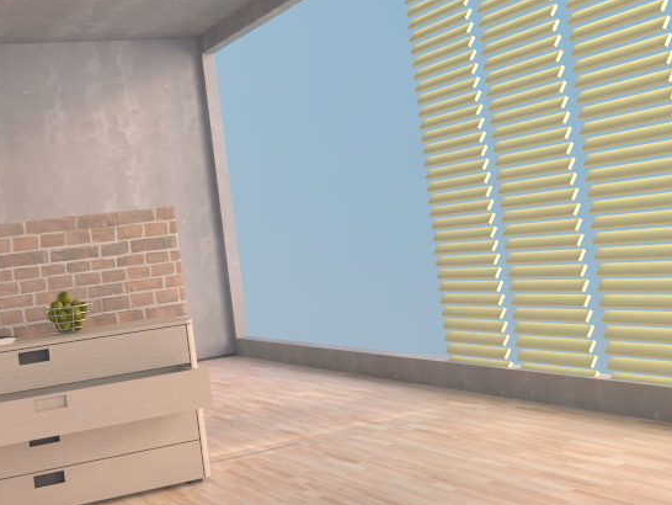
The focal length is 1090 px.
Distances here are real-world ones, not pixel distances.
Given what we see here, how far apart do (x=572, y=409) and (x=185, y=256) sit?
14.2ft

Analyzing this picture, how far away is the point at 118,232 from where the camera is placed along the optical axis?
14.5 ft

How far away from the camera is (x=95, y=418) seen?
3.70 m

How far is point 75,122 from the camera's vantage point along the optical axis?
26.3ft

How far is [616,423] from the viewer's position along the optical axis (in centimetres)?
426

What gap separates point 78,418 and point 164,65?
5068 millimetres

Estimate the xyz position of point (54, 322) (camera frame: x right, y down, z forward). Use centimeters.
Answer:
(-106, 26, 413)

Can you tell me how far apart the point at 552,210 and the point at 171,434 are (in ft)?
6.20

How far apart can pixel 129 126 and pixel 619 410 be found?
193 inches

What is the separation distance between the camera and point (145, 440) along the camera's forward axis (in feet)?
13.1

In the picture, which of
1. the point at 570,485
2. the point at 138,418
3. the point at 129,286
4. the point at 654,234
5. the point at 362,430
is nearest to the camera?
the point at 570,485

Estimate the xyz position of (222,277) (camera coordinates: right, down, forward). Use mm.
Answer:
(-882, 196, 8468)

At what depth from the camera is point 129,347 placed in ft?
13.0

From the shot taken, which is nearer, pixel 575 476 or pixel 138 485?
pixel 575 476

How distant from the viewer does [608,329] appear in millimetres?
4468

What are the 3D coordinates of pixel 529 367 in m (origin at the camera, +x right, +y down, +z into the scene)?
(0.89, 0.53, 5.00)

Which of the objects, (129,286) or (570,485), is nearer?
(570,485)

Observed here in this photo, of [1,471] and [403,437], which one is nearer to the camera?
[1,471]

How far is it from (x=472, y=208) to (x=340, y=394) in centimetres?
130

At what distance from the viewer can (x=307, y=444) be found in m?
4.59

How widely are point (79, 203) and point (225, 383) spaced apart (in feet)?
6.67

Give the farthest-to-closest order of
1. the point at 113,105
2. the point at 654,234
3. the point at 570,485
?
the point at 113,105
the point at 654,234
the point at 570,485

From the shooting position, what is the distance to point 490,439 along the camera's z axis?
424 cm
